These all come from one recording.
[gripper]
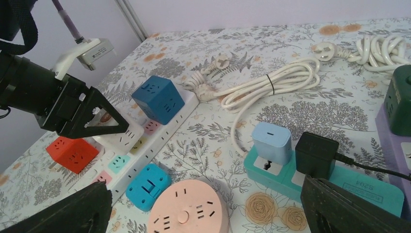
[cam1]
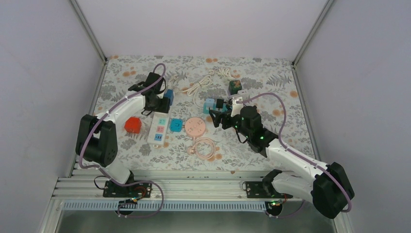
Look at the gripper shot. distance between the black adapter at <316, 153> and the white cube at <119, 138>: 26 cm
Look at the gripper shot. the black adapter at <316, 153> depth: 20 cm
